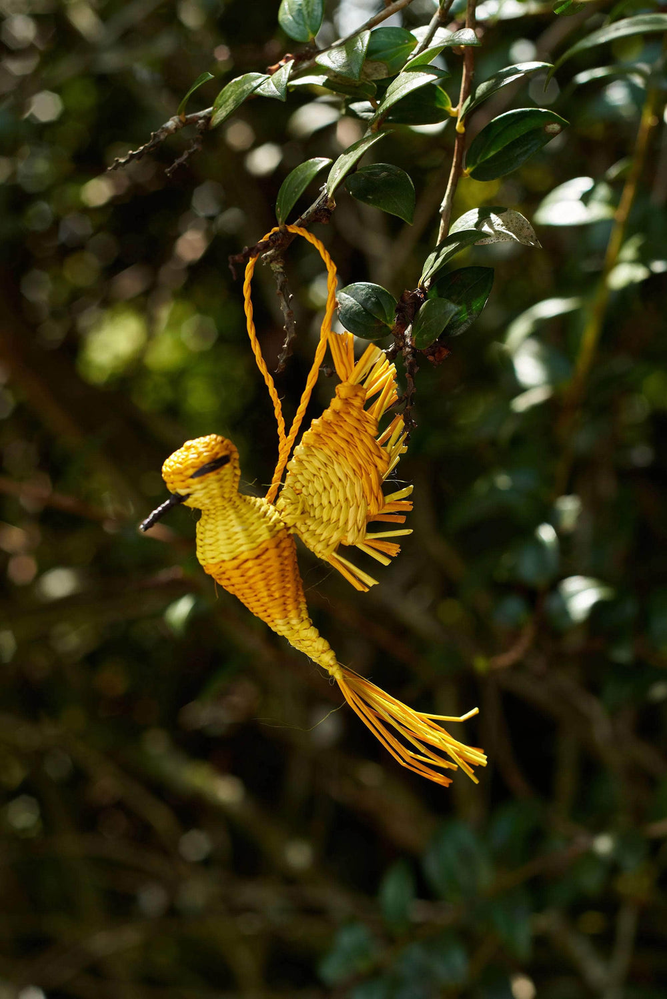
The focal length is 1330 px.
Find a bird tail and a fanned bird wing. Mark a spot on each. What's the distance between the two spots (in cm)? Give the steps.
Bird tail: at (409, 729), depth ≈ 36.0 cm
Fanned bird wing: at (349, 467), depth ≈ 35.2 cm
Offset across the image ≈ 7.3 cm
Depth offset = 36.0 - 35.2 = 0.8 cm
Distance = √(offset across the image² + depth offset²) = √(7.3² + 0.8²) = 7.3 cm
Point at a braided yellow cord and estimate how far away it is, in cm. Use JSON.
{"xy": [315, 362], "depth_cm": 35.2}
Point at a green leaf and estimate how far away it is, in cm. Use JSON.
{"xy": [511, 141], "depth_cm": 35.4}
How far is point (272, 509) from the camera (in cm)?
35.9
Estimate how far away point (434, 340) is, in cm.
32.8
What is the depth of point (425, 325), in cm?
33.1
